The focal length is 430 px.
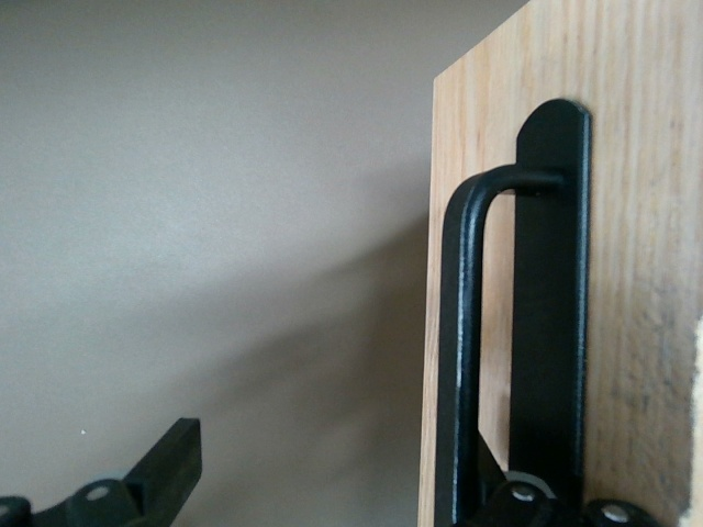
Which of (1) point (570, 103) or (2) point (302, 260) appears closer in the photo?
(1) point (570, 103)

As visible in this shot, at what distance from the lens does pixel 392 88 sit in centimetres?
34.8

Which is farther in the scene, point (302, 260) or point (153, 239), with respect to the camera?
point (302, 260)

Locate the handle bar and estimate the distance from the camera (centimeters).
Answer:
(465, 328), 10.4 centimeters

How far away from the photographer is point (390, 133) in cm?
34.9

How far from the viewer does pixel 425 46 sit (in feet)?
1.16

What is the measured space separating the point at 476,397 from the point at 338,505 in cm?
29.6

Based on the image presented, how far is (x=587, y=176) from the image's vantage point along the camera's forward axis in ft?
0.37

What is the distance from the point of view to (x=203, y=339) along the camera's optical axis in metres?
0.31

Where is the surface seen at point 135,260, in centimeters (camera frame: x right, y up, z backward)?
(-15.3, 0.6, -29.7)

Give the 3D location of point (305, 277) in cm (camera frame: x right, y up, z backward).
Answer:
(-3.8, -0.6, -33.4)

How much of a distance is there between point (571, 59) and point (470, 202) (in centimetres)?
5.5

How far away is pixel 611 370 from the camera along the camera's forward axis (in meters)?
0.10

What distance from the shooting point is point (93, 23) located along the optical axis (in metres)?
0.29

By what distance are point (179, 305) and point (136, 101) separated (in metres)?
0.15

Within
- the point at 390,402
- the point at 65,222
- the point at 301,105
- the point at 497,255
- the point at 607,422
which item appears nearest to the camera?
the point at 607,422

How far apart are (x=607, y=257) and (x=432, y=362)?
98 millimetres

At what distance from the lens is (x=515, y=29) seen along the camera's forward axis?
143mm
